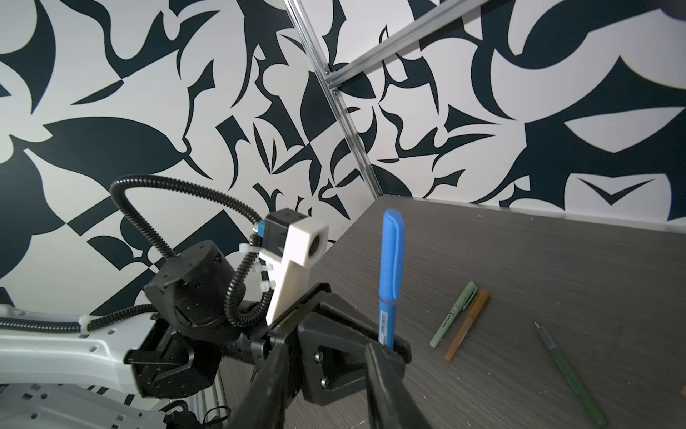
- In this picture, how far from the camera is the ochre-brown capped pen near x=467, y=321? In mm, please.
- Roughly 404 millimetres.
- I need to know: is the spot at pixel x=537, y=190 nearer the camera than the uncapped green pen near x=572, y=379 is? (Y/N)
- N.
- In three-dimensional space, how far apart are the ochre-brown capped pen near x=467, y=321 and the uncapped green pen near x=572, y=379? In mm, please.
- Roughly 129 millimetres.
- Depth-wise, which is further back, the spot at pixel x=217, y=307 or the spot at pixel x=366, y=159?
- The spot at pixel x=366, y=159.
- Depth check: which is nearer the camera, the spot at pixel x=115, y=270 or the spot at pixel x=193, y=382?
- The spot at pixel x=193, y=382.
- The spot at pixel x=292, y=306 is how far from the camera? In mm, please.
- Roughly 217 millimetres.
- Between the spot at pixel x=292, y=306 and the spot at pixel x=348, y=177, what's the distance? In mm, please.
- Roughly 702 millimetres.
